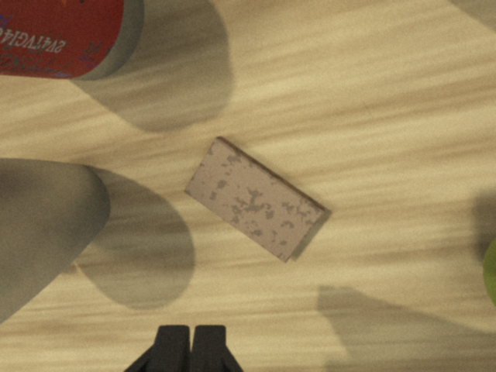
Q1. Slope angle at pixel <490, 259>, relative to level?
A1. about 87 degrees

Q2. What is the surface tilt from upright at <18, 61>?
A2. about 0 degrees

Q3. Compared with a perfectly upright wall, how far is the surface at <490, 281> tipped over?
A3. about 8 degrees

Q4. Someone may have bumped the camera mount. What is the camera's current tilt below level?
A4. about 71 degrees

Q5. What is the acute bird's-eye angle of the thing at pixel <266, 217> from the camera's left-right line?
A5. about 32 degrees

